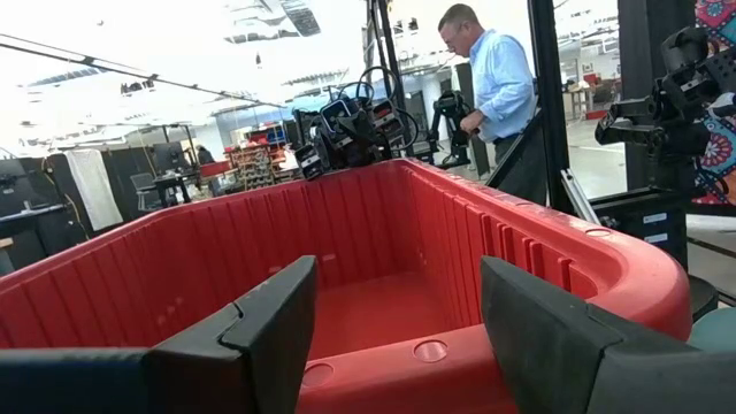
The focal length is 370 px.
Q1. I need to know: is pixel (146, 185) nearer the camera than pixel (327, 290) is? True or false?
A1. False.

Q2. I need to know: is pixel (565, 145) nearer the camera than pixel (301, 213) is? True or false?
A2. False.

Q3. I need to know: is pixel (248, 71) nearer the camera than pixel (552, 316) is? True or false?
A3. False.

